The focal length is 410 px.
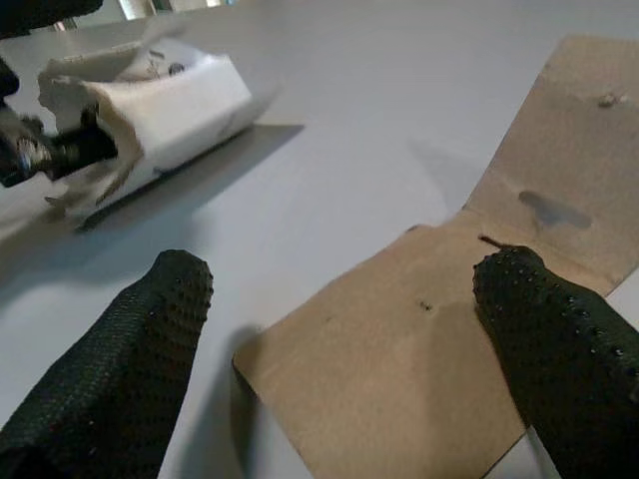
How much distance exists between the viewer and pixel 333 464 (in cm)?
8.9

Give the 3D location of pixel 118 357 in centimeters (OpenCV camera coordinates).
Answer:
(-3.0, 1.9, 6.1)

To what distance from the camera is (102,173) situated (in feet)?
0.650

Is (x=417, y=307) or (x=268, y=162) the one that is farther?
(x=268, y=162)

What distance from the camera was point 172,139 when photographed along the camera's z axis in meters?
0.184

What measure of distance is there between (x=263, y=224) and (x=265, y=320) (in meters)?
0.058

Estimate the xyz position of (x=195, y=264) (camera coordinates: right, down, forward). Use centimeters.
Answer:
(-2.7, 0.7, 9.1)

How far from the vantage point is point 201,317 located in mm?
93

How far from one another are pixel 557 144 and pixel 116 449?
0.489 feet

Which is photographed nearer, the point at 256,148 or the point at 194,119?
the point at 194,119

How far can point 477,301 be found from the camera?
0.114 m

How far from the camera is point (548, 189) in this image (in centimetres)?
13.7

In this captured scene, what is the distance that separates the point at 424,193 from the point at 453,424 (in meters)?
0.103

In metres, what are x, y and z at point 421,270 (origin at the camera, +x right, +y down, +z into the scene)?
(0.035, 0.011, 0.132)

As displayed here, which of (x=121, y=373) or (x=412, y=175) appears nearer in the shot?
(x=121, y=373)

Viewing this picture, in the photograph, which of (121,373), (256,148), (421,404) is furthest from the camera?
(256,148)

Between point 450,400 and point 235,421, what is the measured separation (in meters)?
0.055

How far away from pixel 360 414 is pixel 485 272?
0.045 metres

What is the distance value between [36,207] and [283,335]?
191 millimetres

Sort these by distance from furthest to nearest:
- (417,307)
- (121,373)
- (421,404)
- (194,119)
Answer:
(194,119)
(417,307)
(421,404)
(121,373)

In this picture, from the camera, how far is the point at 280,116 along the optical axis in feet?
0.874

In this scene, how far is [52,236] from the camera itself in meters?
0.204

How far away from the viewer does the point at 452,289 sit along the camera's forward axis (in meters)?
0.122
